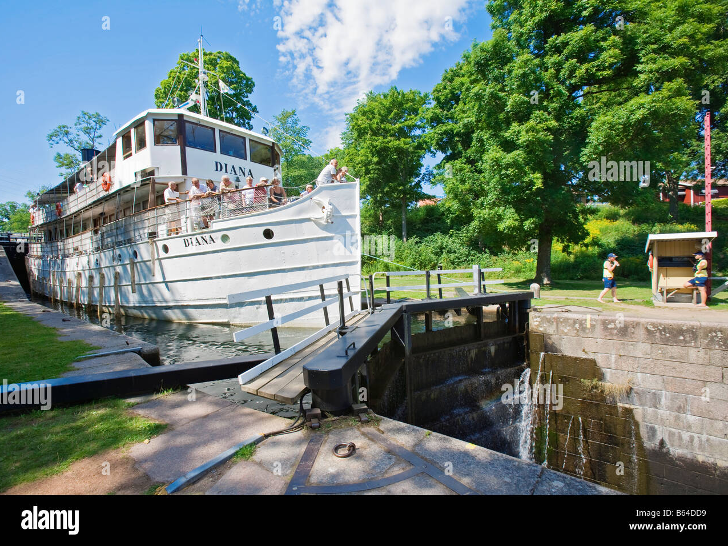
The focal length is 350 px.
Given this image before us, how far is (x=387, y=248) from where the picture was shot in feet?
91.7

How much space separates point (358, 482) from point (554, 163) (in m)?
13.5

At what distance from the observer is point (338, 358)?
319 centimetres

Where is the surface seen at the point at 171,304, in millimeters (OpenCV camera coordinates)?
(-6699, 1105, 12127)

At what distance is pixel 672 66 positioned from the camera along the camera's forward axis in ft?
34.7

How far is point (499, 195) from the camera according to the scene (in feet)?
40.8

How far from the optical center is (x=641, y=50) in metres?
11.4

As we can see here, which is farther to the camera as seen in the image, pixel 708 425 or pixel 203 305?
pixel 203 305

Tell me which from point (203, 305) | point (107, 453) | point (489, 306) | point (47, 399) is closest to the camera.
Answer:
point (107, 453)

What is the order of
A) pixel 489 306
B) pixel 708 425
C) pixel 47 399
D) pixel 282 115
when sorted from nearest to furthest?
pixel 47 399 < pixel 708 425 < pixel 489 306 < pixel 282 115

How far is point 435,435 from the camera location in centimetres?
259

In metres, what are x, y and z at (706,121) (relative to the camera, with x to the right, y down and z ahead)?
(12.26, -5.41, 12.54)

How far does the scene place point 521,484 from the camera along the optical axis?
2.02 meters

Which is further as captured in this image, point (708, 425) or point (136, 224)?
point (136, 224)

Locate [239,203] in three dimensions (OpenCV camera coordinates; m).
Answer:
(-3.60, -2.00, 10.11)

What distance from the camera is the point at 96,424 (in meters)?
3.12

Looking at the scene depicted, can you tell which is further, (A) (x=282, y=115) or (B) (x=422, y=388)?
(A) (x=282, y=115)

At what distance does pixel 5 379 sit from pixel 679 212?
3029cm

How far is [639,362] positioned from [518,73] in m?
10.1

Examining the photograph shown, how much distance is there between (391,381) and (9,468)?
4.34 meters

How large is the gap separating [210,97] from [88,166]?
12.9 m

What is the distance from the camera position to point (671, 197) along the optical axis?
2178 centimetres

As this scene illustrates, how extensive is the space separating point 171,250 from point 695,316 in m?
14.0
